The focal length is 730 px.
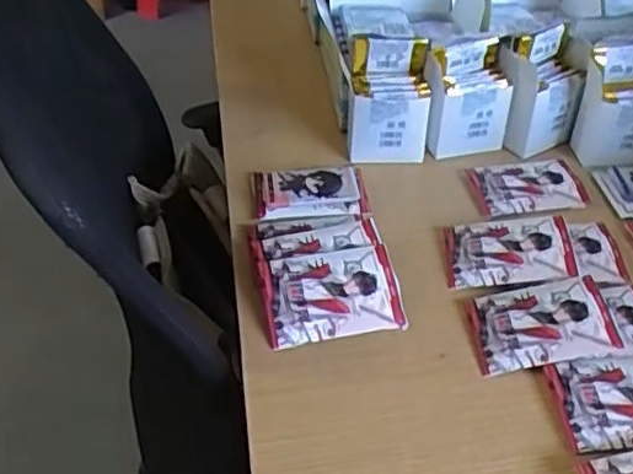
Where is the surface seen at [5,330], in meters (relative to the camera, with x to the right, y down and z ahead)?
(-0.767, 0.232, 1.857)

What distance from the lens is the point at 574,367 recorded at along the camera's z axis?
1.698 ft

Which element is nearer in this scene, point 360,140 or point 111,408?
point 360,140

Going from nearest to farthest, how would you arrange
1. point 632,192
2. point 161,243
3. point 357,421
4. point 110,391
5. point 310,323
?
point 357,421 < point 310,323 < point 632,192 < point 161,243 < point 110,391

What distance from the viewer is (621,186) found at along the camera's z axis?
70.0 cm

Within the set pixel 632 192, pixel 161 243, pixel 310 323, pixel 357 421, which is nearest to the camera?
pixel 357 421

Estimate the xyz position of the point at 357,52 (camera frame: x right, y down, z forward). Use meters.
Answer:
(0.041, -0.185, 0.731)

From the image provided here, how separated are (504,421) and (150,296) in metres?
0.254

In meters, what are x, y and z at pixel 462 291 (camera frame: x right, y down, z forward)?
(0.120, 0.045, 0.596)

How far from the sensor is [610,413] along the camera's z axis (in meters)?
0.491

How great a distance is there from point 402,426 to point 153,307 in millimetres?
186

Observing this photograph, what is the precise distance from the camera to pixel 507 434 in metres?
0.490

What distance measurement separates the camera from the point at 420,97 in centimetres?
70.7

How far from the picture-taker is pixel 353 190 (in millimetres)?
677

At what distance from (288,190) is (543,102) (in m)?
0.272

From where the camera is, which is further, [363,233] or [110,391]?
[110,391]

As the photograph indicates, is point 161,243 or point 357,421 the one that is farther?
point 161,243

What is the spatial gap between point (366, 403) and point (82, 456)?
4.516 feet

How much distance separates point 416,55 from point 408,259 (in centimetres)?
20.9

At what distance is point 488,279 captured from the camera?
59.8cm

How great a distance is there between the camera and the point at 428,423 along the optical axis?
1.634 feet

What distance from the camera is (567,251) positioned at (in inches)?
23.78

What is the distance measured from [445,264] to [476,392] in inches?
5.28
